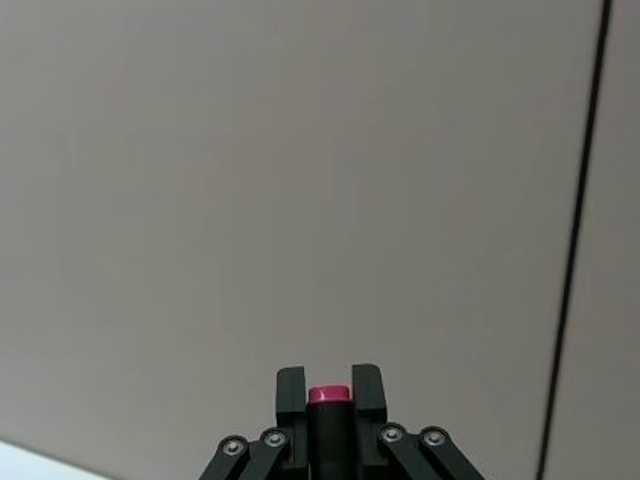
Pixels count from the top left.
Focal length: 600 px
The distance from the camera to point column 66, row 356 is 44.4 cm.
The 3D distance between point column 430, row 219 and point column 151, row 132 comes to 16.5 cm.
The camera is separated from point column 389, row 40 by 26.9 cm.
Comparing how far point column 151, row 132 and point column 570, row 8 are from the camera, the farther is point column 151, row 132.
